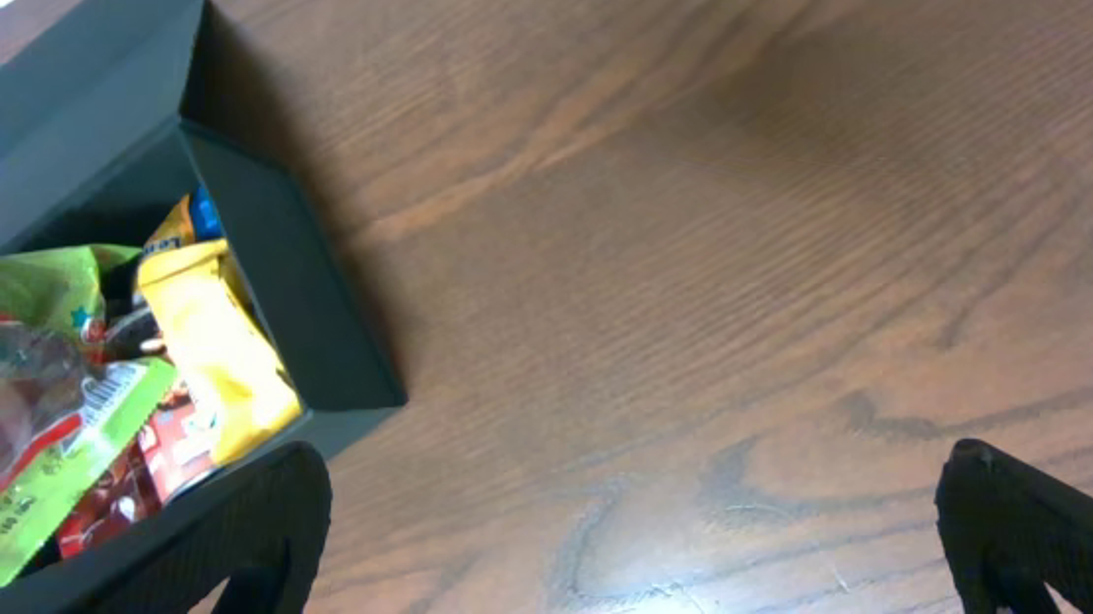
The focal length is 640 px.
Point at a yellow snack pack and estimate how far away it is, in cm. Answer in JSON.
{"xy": [221, 349], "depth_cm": 30.9}
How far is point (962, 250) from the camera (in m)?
0.307
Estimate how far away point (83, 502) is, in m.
0.322
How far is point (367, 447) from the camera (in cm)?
36.2
